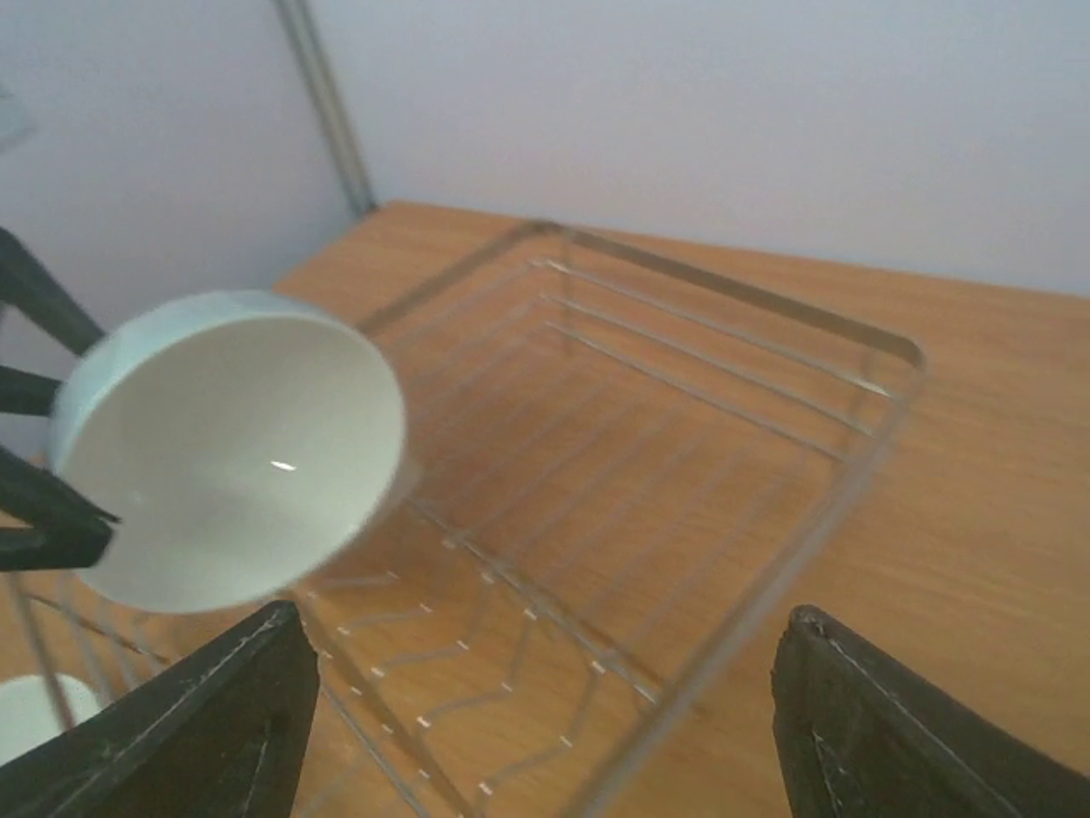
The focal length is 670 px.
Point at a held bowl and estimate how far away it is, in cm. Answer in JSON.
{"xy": [230, 443], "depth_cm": 22.9}
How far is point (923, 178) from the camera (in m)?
0.517
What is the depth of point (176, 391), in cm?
20.1
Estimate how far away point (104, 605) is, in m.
0.444
